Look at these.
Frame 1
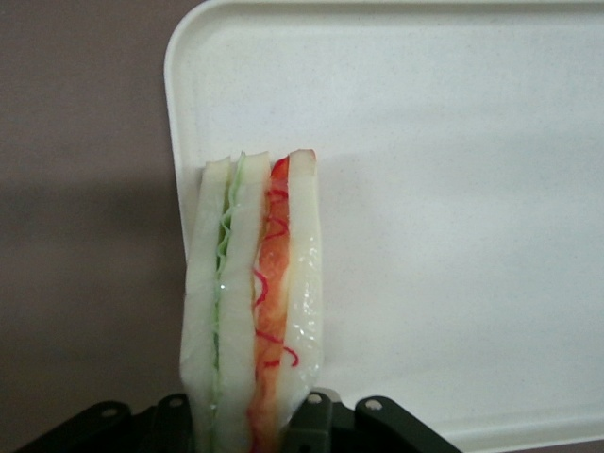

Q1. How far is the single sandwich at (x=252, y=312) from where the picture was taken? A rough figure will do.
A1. Approximately 0.12 meters.

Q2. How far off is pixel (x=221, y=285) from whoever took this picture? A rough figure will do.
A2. Approximately 0.13 meters.

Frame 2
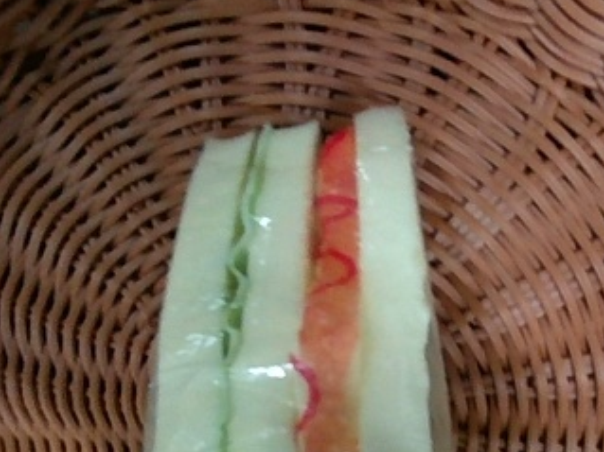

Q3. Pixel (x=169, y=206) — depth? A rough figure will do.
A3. Approximately 0.21 meters.

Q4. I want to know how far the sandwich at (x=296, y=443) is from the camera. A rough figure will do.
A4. Approximately 0.12 meters.

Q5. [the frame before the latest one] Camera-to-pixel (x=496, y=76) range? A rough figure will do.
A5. Approximately 0.20 meters.

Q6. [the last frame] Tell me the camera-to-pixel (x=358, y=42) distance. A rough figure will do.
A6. Approximately 0.18 meters.

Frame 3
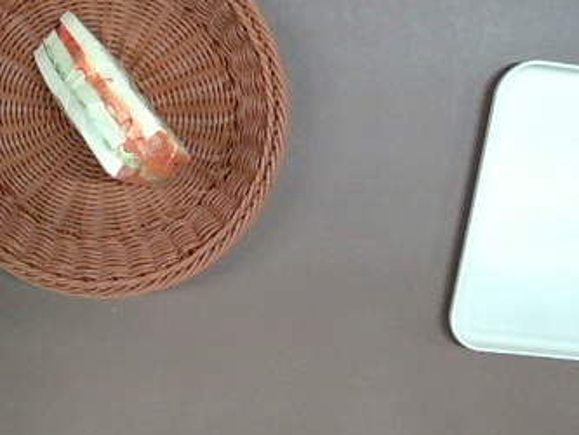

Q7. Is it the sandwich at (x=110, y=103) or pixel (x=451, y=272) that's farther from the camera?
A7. Pixel (x=451, y=272).

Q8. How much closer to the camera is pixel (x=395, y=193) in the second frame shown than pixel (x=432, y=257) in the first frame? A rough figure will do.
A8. 0.07 meters.

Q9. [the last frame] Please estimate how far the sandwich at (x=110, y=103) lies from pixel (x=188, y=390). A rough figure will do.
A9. Approximately 0.29 meters.

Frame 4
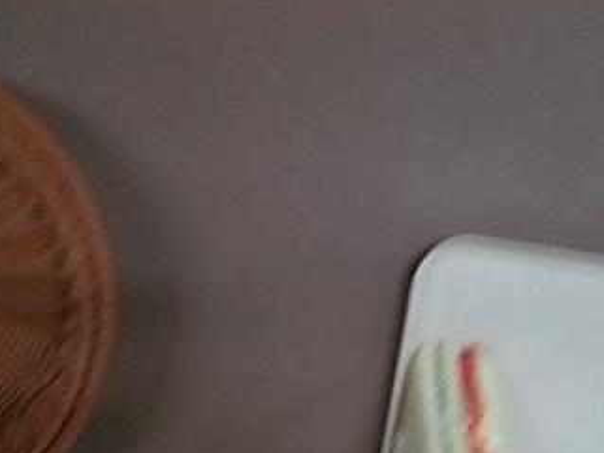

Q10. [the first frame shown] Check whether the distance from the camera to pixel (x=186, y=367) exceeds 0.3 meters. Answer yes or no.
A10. No.

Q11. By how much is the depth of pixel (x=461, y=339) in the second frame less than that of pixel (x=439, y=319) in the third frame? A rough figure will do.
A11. 0.46 meters.

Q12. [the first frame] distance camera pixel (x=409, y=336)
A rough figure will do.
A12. Approximately 0.22 meters.

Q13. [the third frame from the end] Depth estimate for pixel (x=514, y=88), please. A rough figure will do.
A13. Approximately 0.17 meters.

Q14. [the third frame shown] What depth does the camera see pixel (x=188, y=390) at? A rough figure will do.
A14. Approximately 0.62 meters.

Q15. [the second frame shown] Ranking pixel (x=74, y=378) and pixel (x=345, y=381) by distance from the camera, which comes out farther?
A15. Pixel (x=74, y=378).

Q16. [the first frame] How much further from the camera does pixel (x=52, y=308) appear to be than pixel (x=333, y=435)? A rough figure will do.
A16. Approximately 0.10 meters.

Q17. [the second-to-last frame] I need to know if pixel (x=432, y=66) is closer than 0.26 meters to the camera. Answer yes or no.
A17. No.

